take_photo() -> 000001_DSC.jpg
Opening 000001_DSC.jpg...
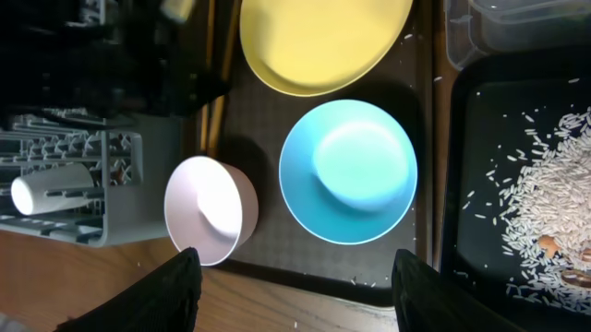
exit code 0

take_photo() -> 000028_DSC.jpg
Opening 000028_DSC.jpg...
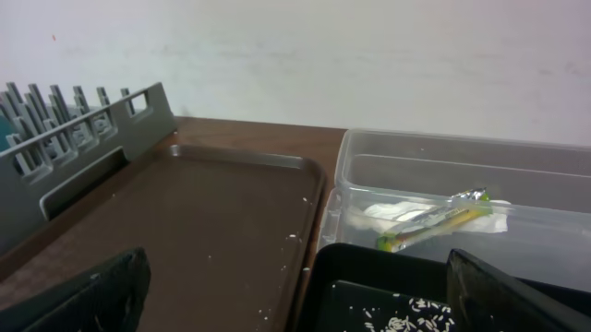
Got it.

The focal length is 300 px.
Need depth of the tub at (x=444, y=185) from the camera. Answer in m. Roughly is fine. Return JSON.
{"value_m": 0.36}

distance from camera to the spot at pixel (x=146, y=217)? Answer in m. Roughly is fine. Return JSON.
{"value_m": 0.37}

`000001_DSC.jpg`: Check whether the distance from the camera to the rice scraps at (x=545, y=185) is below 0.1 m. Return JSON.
{"value": false}

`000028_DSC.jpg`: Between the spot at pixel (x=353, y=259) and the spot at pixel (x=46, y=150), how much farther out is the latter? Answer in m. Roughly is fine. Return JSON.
{"value_m": 0.09}

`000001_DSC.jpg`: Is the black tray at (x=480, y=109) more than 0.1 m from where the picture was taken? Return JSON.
{"value": true}

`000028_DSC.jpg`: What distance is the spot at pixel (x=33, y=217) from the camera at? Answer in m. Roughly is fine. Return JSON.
{"value_m": 0.35}

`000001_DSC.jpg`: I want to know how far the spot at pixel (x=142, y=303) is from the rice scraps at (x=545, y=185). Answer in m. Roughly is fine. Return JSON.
{"value_m": 0.27}

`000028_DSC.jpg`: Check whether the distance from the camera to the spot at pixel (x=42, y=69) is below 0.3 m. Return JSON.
{"value": false}

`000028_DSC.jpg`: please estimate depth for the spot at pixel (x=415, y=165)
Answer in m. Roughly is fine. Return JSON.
{"value_m": 0.36}

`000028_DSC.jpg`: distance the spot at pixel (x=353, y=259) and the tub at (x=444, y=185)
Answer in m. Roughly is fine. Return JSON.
{"value_m": 0.17}

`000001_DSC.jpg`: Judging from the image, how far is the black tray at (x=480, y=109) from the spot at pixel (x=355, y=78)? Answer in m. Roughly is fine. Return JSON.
{"value_m": 0.11}

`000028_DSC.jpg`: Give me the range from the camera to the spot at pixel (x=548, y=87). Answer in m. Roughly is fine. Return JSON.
{"value_m": 0.50}

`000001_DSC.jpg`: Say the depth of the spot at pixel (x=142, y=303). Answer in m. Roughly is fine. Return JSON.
{"value_m": 0.06}

